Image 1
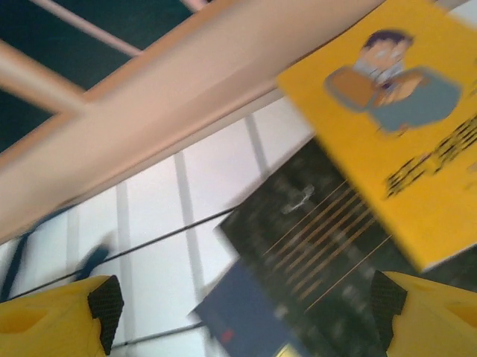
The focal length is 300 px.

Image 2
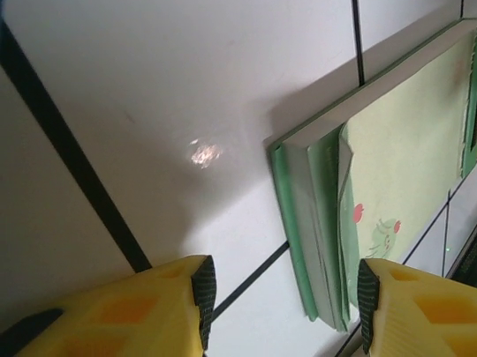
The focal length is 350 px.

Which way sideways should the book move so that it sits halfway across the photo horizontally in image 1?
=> Left
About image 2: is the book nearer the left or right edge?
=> Right
